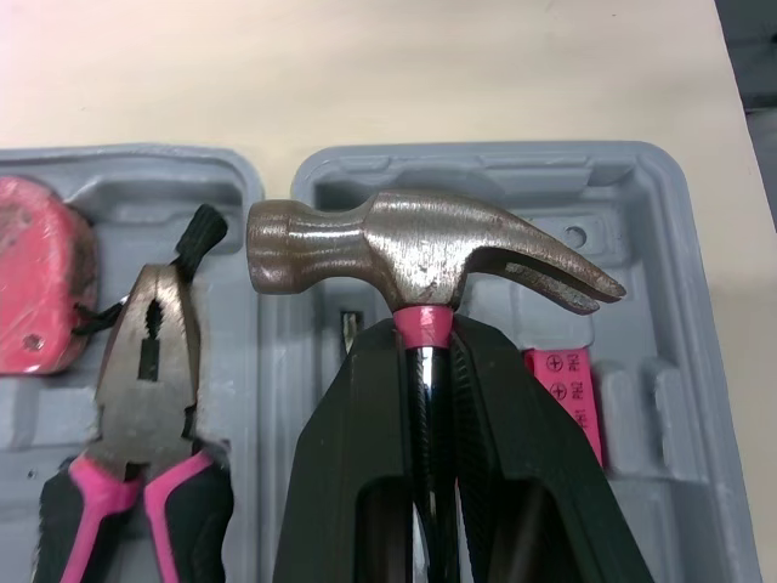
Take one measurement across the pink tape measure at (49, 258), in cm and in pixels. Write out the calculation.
Real size ~ 5.7 cm
Endpoints: (49, 187), (49, 373)
Apparent size = 373 - 187 = 186 px
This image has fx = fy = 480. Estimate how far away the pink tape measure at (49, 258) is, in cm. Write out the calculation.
Distance from the camera = focal length * real size / apparent size = 480 * 5.7 / 186 = 14.7 cm
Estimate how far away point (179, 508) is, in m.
0.12
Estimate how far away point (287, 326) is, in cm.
13.8
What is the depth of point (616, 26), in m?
0.18
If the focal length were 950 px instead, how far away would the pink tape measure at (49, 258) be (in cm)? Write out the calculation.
Distance from the camera = focal length * real size / apparent size = 950 * 5.7 / 186 = 29.1 cm
